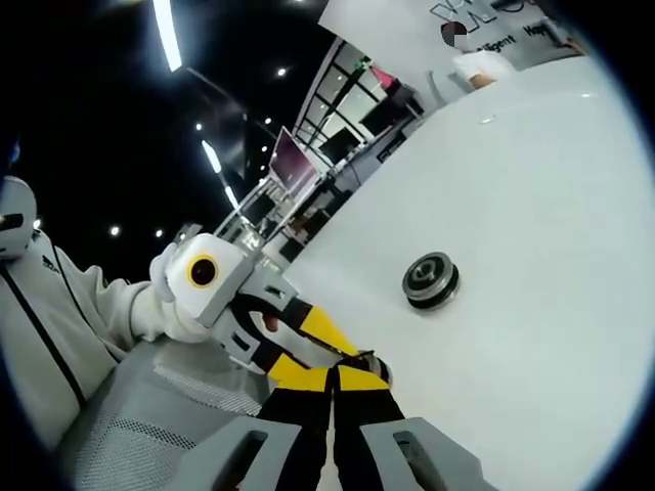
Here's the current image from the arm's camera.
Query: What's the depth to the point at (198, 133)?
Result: 219.6 centimetres
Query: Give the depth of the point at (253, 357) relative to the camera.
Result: 14.4 centimetres
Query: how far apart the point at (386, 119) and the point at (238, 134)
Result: 277.8 centimetres
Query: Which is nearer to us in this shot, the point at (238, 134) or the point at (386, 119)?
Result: the point at (238, 134)
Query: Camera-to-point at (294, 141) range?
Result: 67.4 centimetres
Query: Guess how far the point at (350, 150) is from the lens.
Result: 251.8 centimetres
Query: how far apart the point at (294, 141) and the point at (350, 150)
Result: 212.4 centimetres
